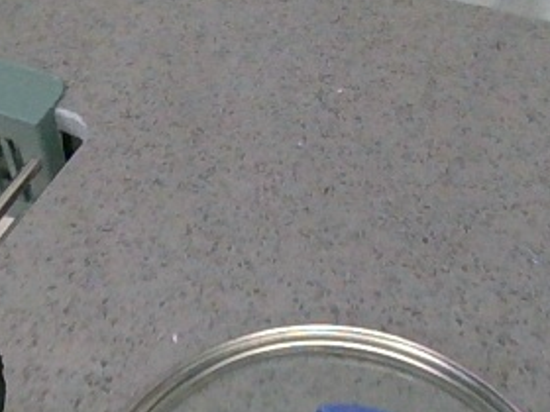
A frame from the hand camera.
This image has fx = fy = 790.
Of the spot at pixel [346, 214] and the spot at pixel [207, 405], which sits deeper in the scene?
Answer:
spot at pixel [346, 214]
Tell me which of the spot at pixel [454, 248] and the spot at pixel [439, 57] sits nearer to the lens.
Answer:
spot at pixel [454, 248]
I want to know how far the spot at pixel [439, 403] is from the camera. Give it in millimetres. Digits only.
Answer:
285
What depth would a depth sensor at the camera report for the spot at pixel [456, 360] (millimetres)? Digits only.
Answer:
300
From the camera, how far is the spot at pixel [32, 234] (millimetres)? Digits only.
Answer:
338
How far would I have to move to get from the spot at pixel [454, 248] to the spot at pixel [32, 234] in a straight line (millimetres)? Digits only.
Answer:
183
